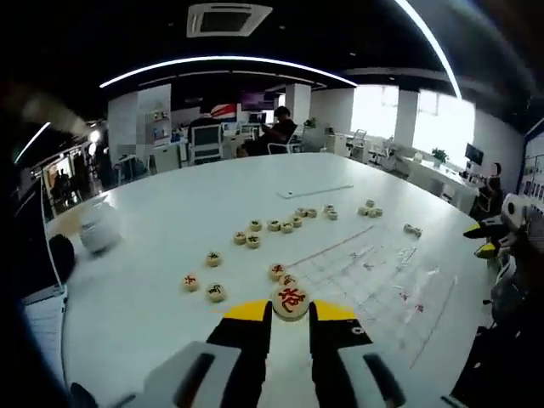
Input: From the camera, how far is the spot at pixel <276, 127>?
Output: 231.2 cm
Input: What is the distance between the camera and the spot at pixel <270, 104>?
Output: 260.3 cm
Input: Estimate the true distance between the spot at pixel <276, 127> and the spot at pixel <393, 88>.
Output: 388.1 cm
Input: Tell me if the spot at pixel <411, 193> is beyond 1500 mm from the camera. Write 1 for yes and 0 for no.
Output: 0
